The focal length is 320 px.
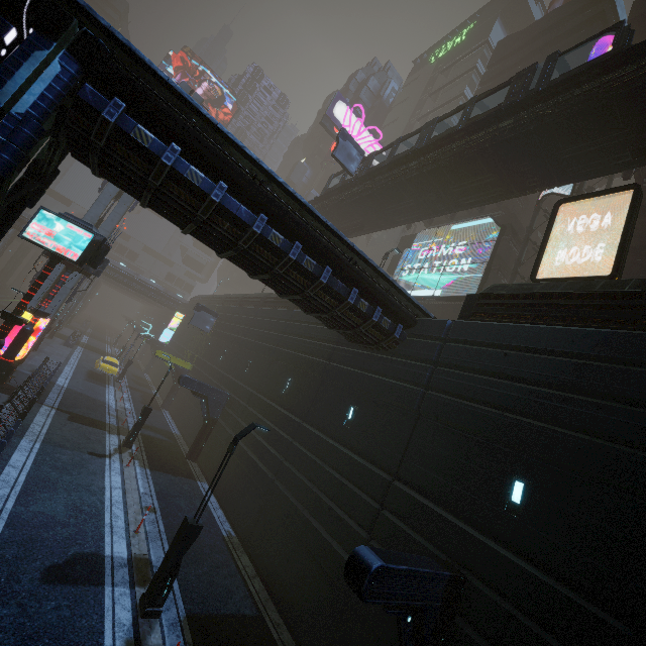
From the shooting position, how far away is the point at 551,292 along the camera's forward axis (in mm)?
10281

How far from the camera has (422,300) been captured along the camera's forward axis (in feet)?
94.3

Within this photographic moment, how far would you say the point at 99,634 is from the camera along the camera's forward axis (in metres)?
7.76

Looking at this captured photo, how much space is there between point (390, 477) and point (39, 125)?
42.5ft

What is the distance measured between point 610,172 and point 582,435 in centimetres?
1533

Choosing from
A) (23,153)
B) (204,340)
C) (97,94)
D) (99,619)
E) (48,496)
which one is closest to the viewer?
(23,153)

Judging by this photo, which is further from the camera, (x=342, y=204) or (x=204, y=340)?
(x=204, y=340)

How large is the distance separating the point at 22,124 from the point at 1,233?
3363mm

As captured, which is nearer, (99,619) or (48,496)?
(99,619)

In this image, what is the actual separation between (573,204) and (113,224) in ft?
101

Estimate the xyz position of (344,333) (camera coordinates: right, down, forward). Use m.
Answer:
(0.93, 0.45, 13.80)

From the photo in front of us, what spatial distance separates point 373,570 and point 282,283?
8211mm

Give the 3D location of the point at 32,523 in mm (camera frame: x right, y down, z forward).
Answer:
(-9076, 6266, 10102)

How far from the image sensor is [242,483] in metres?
17.0

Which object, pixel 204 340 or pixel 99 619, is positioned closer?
pixel 99 619

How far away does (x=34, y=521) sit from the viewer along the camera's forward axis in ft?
33.5

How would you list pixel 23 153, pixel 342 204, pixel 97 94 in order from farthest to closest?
pixel 342 204, pixel 97 94, pixel 23 153

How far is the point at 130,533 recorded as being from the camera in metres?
11.8

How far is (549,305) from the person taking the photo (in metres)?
10.2

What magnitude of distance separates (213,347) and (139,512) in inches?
756

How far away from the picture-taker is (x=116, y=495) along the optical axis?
13.7 m

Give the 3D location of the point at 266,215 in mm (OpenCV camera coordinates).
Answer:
(-1654, -3175, 9539)

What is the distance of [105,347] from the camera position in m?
52.7
